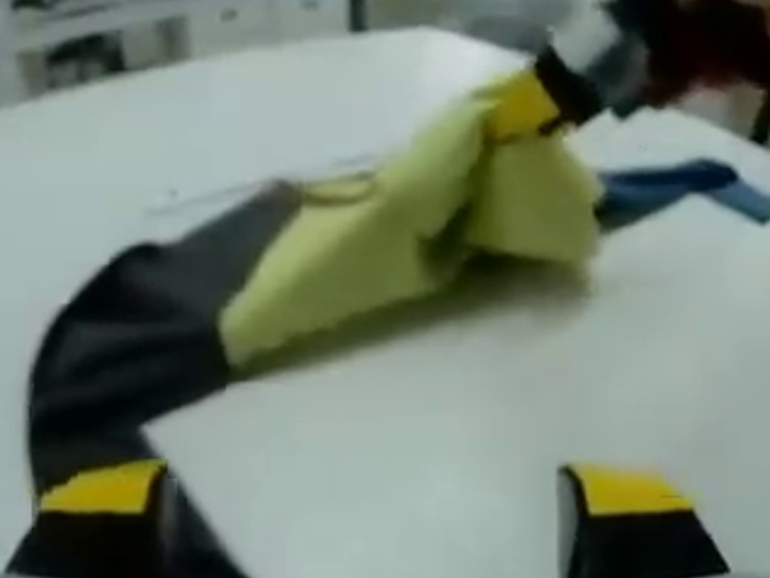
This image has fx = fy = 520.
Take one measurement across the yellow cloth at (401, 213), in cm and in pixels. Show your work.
Physical span ≈ 21.3 cm
Endpoints: (263, 255), (577, 161)
Apparent span = √((577 − 263)² + (255 − 161)²) = 328 px
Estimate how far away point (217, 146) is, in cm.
51.9
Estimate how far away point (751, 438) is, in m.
0.201
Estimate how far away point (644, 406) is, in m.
0.230
